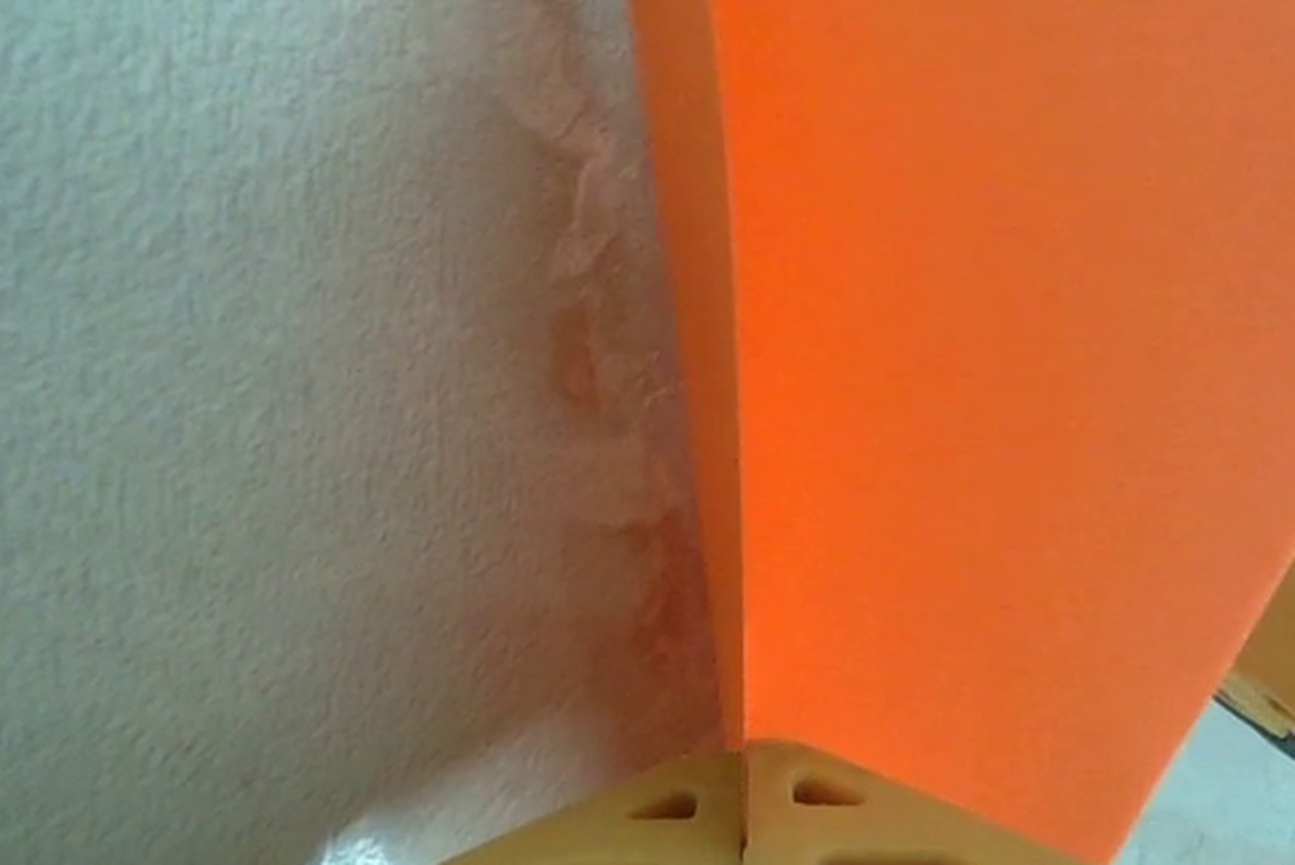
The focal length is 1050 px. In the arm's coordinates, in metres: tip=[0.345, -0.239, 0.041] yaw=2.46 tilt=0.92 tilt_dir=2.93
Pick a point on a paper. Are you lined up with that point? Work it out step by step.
Paper: at (1037, 308)
Spot straight below the gripper: (561, 722)
Offset right in the image ≈ 0.039 m
Offset up in the image ≈ 0.043 m
Image right, in the arm's axes = (cos(yaw), sin(yaw)) = (cos(2.46), sin(2.46)) = (-0.777, 0.630)
Image up, in the arm's axes = (-sin(yaw), cos(yaw)) = (-0.630, -0.777)
Move = offset right × image right + offset up × image up = 0.039 × (-0.777, 0.630) + 0.043 × (-0.630, -0.777) = (-0.057, -0.009) m
New position = tip + move = (0.345, -0.239) + (-0.057, -0.009) = (0.288, -0.248) m
Length of the move = √((-0.057)² + (-0.009)²) = 0.058 m
Lined up (within 0.02 m)? 0.058 ≥ 0.02, so no
